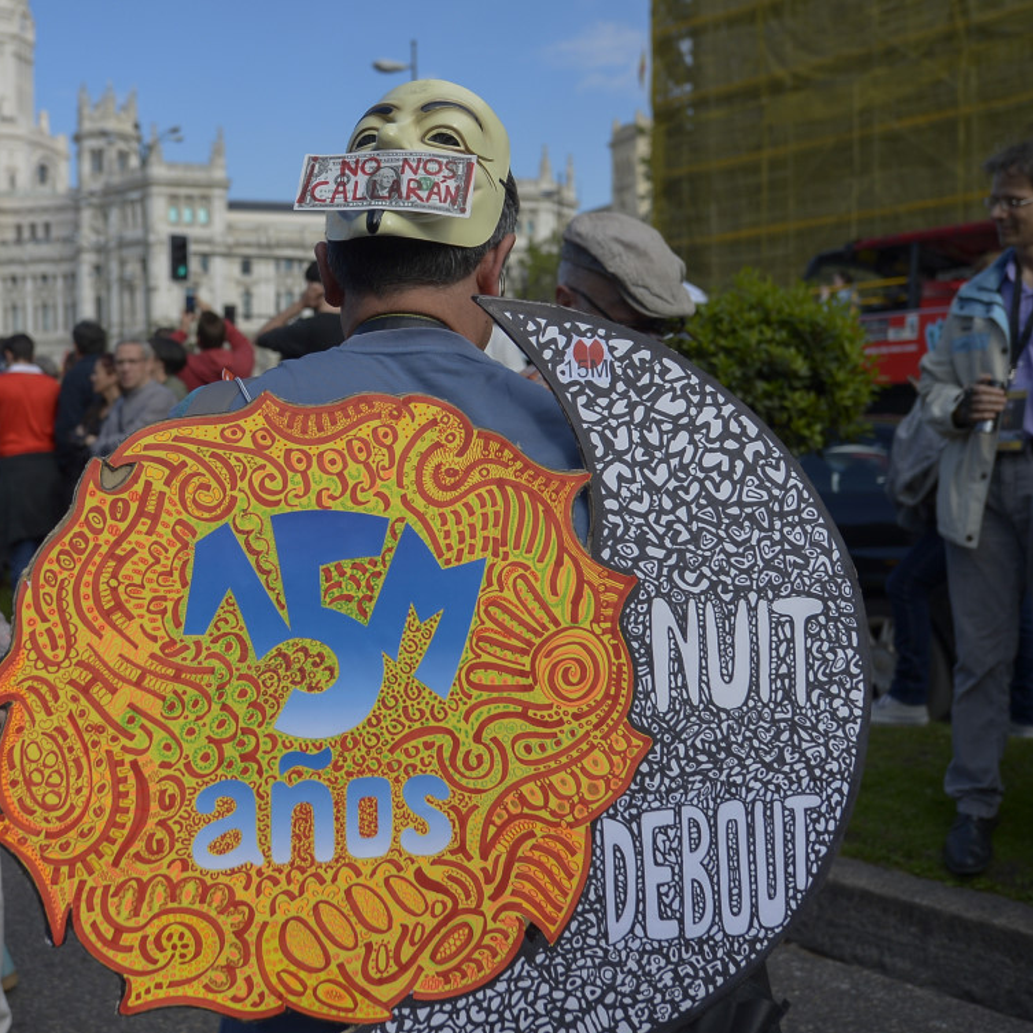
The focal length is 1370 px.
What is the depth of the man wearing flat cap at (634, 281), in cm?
325.0
